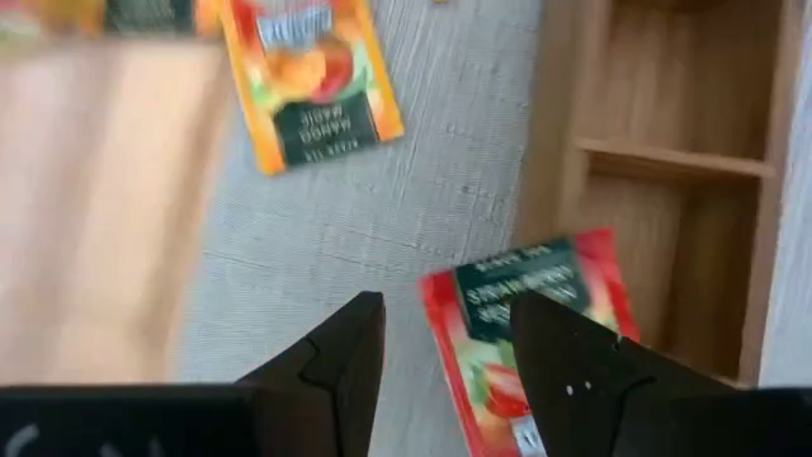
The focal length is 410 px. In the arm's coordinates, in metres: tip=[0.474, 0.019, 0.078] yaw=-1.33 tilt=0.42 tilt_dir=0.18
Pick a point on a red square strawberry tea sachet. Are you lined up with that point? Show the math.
Red square strawberry tea sachet: pixel (480, 361)
Where the gripper would land: (443, 294)
Error right in the image: about 0.011 m
Error up in the image: about -0.020 m
Image right, in the arm's axes = (cos(yaw), sin(yaw)) = (cos(-1.33), sin(-1.33)) = (0.238, -0.971)
Image up, in the arm's axes = (-sin(yaw), cos(yaw)) = (0.971, 0.238)
Move = error right * image right + error up * image up = 0.011 * (0.238, -0.971) + (-0.020) * (0.971, 0.238) = (-0.017, -0.015) m
New position = tip + move = (0.474, 0.019) + (-0.017, -0.015) = (0.457, 0.004) m
Length of the move = sqrt((-0.017)^2 + (-0.015)^2) = 0.023 m
Lined up (within 0.02 m)? 0.023 >= 0.02, so no
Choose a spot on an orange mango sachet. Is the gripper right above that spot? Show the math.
Orange mango sachet: pixel (311, 83)
Where the gripper would land: (443, 294)
Error right in the image: about -0.052 m
Error up in the image: about 0.087 m
Image right, in the arm's axes = (cos(yaw), sin(yaw)) = (cos(-1.33), sin(-1.33)) = (0.238, -0.971)
Image up, in the arm's axes = (-sin(yaw), cos(yaw)) = (0.971, 0.238)
Move = error right * image right + error up * image up = -0.052 * (0.238, -0.971) + 0.087 * (0.971, 0.238) = (0.072, 0.071) m
New position = tip + move = (0.474, 0.019) + (0.072, 0.071) = (0.546, 0.090) m
Length of the move = sqrt(0.072^2 + 0.071^2) = 0.101 m
Lined up (within 0.02 m)? 0.101 >= 0.02, so no
